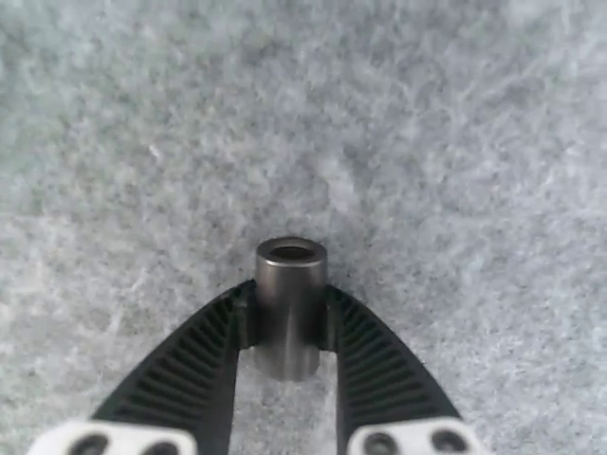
Operator: How far does the camera sit from the spot at pixel <241, 69>?
Robot: Somewhere near 10.2 cm.
Operator: Estimate the camera's range to the spot at pixel <578, 282>.
Robot: Roughly 12.2 cm.
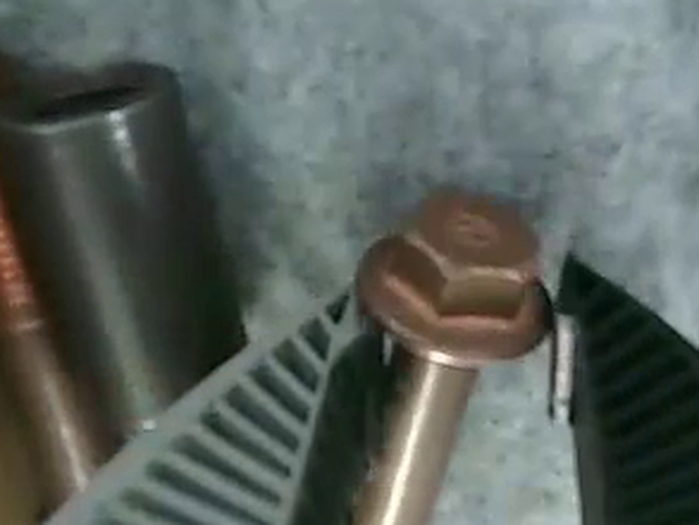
Operator: How far does the camera sit from the spot at pixel <220, 79>?
Robot: Somewhere near 11.3 cm.
Operator: Estimate the camera's range to the spot at pixel <48, 29>.
Robot: Roughly 11.3 cm.
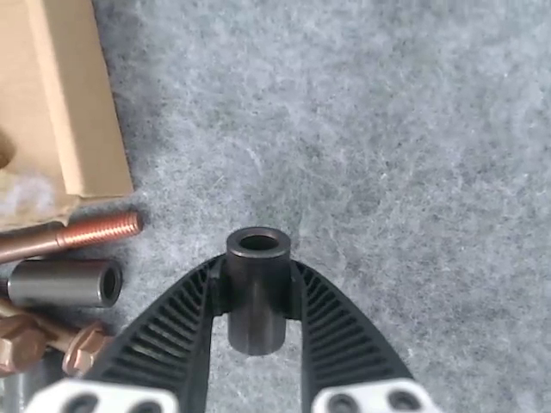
Operator: How far does the camera sit from the spot at pixel <397, 77>?
Robot: Somewhere near 15.1 cm.
Operator: Estimate the camera's range to the spot at pixel <134, 230>.
Robot: Roughly 15.0 cm.
